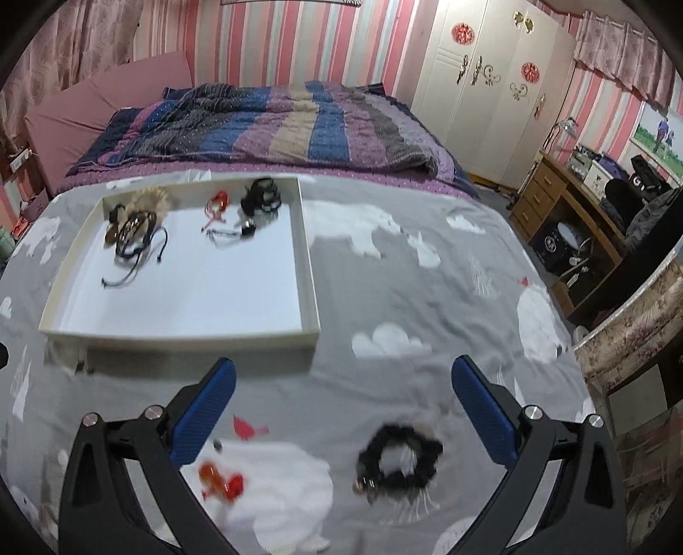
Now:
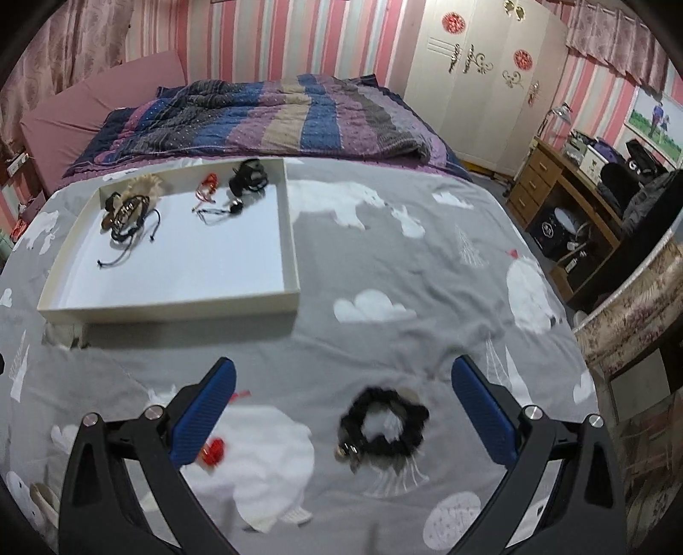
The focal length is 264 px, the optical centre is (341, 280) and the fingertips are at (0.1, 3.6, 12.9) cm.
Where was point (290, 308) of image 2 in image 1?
[308, 343]
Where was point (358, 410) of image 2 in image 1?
[376, 445]
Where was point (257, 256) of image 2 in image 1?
[272, 285]
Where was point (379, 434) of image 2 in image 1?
[396, 469]
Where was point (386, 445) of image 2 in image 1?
[403, 479]
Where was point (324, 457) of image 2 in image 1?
[343, 491]
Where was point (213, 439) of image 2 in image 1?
[232, 474]
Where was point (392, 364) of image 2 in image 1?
[408, 400]
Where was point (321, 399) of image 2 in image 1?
[339, 436]
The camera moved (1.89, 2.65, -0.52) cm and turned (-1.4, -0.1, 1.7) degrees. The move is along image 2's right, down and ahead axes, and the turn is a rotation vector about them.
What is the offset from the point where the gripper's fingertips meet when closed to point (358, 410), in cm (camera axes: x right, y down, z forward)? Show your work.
Match in image 1: (376, 445)
Lens distortion: too large to triangulate
Depth ≈ 18.7 cm
Right of the camera ≈ 1.3 cm
Down from the camera ≈ 10.1 cm
Offset = (right, down, depth) - fingertips = (1.3, 10.1, 18.7) - (0.1, 3.6, 12.9) = (1.2, 6.5, 5.8) cm
If I closed now, would that point be between the fingertips? no
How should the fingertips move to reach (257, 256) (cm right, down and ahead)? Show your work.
Match in image 1: (272, 285)
Lens distortion: small
With the camera's turn undone = (272, 285) rotated by (1.4, 0.1, -1.7) degrees = (273, 281)
Disparity in y = 281 - 256 = 25 px
Pixels from centre = 281 - 280 = 1 px
Depth = (focal length · move down - pixels from centre · move ahead) / disparity = (264 · 2.65 - 1 · (-0.52)) / 25 = (699.6 - (-0.52)) / 25 = 700.12 / 25 = 28.0 cm
Right of the camera ≈ -9.3 cm
Down from the camera ≈ -2.7 cm
Offset = (right, down, depth) - fingertips = (-9.3, -2.7, 28.0) - (0.1, 3.6, 12.9) = (-9.4, -6.3, 15.1) cm
If I closed now, would that point be between the fingertips? no
